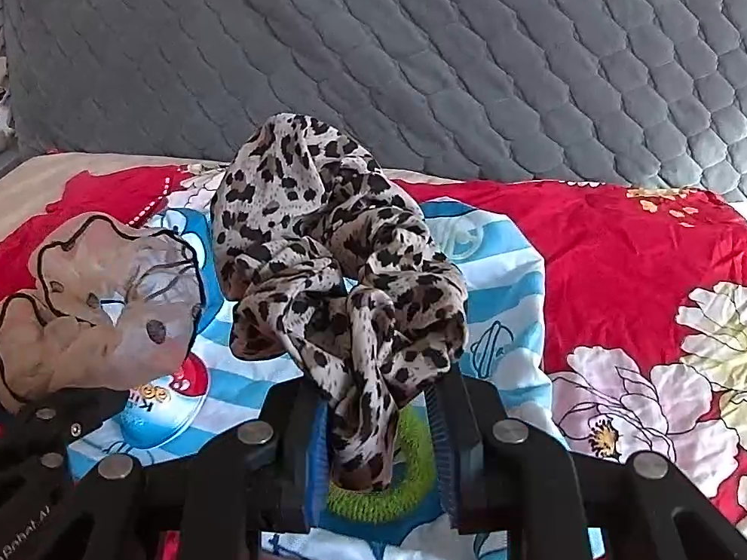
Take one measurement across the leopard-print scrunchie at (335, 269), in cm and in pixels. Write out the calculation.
True size: about 5.6 cm
Opposite edges: (257, 360), (426, 225)
Size in the image = sqrt((426 - 257)^2 + (360 - 225)^2) = 216 px
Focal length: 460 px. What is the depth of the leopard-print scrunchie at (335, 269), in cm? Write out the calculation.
Depth = focal length * true size / size in the image = 460 * 5.6 / 216 = 11.9 cm
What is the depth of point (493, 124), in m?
0.52
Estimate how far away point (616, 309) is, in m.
0.31
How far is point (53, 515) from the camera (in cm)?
4.8
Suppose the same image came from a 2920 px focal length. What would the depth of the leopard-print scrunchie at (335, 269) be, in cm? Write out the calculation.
Depth = focal length * true size / size in the image = 2920 * 5.6 / 216 = 75.7 cm
